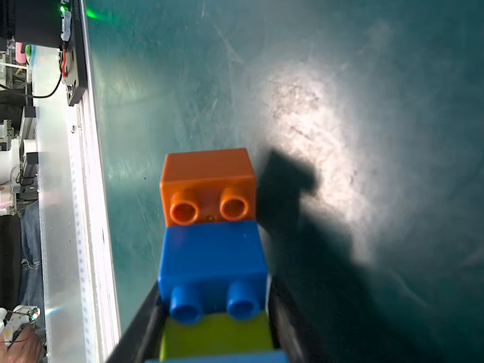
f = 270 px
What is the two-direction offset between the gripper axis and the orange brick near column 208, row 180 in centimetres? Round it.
left by 1, then up by 4
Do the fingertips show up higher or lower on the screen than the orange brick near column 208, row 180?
lower
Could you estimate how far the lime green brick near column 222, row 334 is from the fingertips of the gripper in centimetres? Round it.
2
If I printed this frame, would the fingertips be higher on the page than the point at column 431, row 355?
yes
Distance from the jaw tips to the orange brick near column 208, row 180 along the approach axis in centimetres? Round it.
1
